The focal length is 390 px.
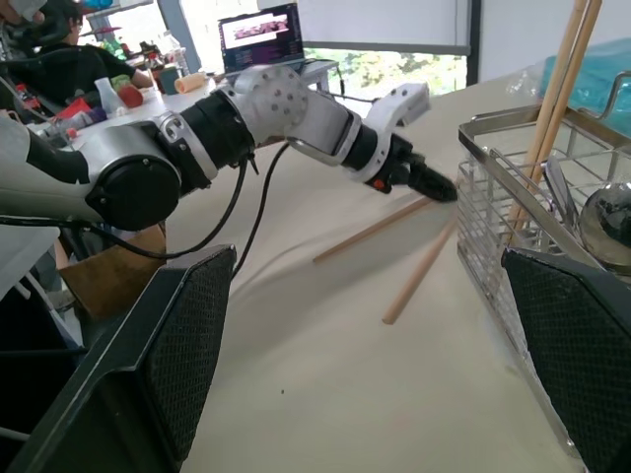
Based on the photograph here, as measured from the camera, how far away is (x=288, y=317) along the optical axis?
36.5 cm

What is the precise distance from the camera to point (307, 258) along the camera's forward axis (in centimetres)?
43.1

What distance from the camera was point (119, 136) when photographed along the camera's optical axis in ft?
0.982

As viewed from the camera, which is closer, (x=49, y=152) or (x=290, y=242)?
(x=49, y=152)

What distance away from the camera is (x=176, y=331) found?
0.066 meters

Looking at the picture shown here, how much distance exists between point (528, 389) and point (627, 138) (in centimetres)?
17.5

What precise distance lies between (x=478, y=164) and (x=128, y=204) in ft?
0.854

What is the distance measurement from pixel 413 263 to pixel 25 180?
13.07 inches

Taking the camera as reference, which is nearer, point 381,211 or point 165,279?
point 165,279

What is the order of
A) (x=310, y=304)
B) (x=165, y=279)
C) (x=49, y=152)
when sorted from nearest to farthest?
1. (x=165, y=279)
2. (x=49, y=152)
3. (x=310, y=304)

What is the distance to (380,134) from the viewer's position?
15.86 inches

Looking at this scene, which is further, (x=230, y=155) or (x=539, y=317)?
(x=230, y=155)

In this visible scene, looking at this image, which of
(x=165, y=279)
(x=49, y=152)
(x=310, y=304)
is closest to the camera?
(x=165, y=279)

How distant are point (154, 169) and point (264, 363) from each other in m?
0.179

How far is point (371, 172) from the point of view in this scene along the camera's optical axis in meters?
0.410

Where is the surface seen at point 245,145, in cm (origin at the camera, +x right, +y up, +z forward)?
(-5.7, 8.1, 34.4)

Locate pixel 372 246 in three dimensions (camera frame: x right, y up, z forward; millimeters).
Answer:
(68, -11, 429)

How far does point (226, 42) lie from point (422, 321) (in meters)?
1.414

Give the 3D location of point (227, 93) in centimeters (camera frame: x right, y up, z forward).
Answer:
(-7.1, 12.3, 33.2)

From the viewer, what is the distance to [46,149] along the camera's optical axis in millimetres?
271

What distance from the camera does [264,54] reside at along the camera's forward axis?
1.454m

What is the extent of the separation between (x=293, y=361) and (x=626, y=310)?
28.2 cm

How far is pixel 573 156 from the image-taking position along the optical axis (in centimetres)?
29.8
